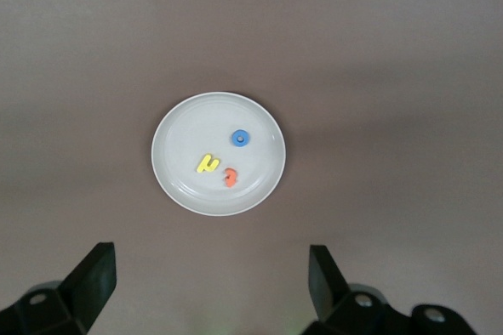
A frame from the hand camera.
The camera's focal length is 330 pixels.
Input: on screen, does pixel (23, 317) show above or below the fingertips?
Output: below
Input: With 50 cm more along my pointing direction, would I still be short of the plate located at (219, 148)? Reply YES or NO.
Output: NO
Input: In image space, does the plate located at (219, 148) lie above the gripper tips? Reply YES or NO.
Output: YES
